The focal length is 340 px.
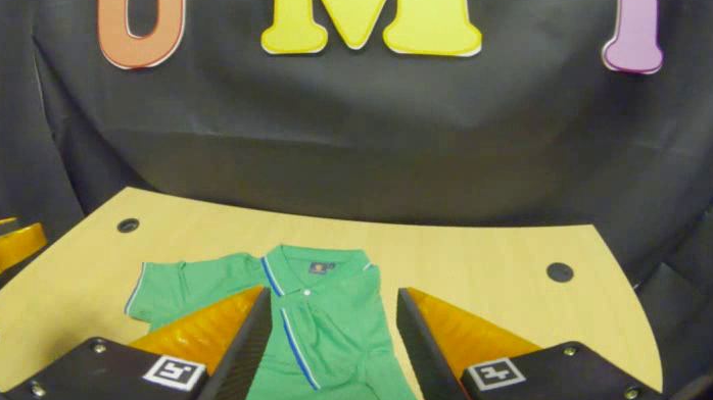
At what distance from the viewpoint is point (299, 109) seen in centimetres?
52.1

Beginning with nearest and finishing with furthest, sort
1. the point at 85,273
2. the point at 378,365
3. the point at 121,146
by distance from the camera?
1. the point at 378,365
2. the point at 85,273
3. the point at 121,146

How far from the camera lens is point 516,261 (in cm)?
52.6

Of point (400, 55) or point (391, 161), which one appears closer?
point (400, 55)

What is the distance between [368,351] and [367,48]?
0.49 m

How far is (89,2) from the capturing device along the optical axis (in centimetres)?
42.1

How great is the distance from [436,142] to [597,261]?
1.375ft

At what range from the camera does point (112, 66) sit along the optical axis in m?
0.51

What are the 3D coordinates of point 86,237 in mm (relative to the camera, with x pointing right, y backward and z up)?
(-567, -520, -122)

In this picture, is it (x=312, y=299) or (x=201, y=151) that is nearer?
(x=312, y=299)

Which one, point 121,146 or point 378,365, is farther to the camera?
point 121,146

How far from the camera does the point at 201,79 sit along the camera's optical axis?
512 mm

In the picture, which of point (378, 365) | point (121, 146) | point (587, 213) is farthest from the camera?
point (121, 146)

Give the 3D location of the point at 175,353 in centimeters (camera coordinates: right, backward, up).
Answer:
(-5.8, -8.6, -6.2)

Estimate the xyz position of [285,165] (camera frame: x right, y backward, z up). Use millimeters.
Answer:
(-132, -595, 70)

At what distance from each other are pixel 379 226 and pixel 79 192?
87.5cm

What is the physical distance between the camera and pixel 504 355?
0.09 meters

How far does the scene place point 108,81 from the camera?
1.748 feet

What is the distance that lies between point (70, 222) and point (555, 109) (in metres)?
1.21

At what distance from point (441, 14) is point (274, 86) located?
30.2 cm

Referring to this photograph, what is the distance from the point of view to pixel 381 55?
44.8 cm

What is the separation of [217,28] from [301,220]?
0.44 metres

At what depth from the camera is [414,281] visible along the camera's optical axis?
506 mm
